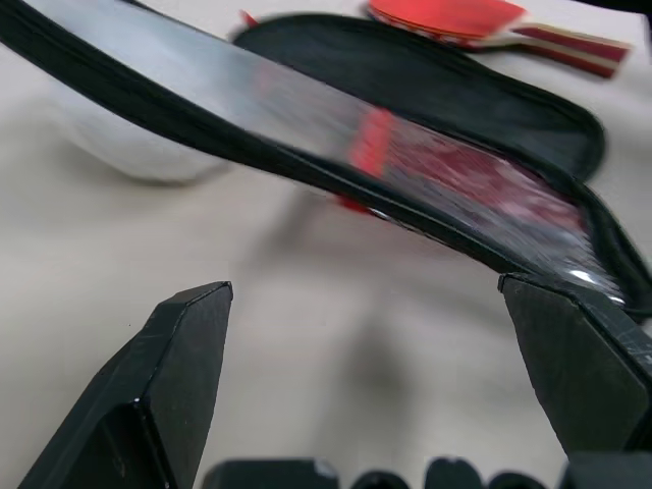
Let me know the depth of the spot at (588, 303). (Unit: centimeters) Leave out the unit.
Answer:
7.4
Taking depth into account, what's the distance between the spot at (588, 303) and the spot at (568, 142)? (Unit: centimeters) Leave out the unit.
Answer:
20.8
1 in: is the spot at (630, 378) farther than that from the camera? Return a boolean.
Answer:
True
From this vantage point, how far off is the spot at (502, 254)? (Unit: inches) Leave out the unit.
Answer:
4.8
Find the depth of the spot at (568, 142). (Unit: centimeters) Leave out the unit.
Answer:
24.1
